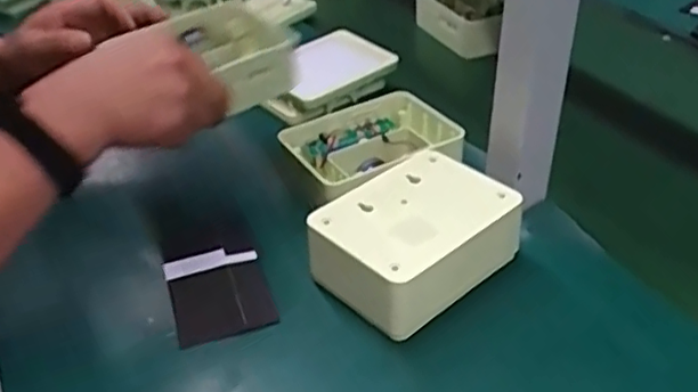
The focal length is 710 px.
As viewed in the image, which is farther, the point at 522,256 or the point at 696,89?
the point at 696,89

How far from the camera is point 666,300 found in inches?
21.17

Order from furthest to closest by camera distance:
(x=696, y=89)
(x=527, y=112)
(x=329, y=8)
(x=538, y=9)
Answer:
(x=329, y=8)
(x=696, y=89)
(x=527, y=112)
(x=538, y=9)

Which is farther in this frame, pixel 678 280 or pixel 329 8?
pixel 329 8

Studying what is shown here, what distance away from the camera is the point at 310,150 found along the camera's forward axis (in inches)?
25.77

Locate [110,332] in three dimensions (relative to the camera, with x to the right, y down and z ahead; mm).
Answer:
(-170, 97, 505)

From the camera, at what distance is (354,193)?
0.543 meters

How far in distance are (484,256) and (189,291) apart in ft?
0.742

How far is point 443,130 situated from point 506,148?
3.68 inches

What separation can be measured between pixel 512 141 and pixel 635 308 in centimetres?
15.7

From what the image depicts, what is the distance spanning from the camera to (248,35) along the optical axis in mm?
651

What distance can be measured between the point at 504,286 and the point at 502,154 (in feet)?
0.360

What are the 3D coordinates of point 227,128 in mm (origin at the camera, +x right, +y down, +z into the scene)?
(-109, -61, 638)

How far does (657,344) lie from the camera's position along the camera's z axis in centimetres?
52.3

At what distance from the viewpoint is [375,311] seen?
0.475m

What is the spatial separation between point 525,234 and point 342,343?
182mm

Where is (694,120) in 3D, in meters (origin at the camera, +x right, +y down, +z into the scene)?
(0.437, -0.096, 0.898)

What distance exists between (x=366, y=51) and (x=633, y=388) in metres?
0.506

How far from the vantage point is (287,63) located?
63.5 centimetres

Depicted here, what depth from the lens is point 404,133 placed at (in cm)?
64.4

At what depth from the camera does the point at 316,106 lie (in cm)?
71.9

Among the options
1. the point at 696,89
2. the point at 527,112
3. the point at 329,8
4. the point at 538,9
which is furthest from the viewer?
the point at 329,8
